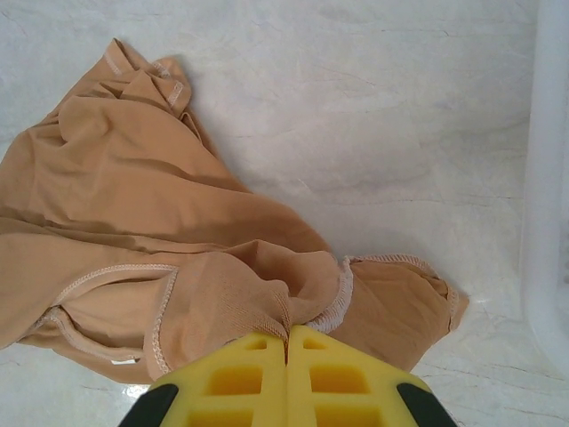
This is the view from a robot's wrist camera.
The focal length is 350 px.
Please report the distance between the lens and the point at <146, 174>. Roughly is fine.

11 inches.

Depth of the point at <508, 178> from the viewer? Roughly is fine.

10 inches.

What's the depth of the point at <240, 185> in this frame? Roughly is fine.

11 inches.

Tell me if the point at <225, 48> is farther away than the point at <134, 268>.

Yes.

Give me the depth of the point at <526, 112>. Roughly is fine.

10 inches.

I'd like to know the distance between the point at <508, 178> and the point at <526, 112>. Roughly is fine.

2 inches.

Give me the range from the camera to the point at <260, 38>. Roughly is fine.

12 inches.

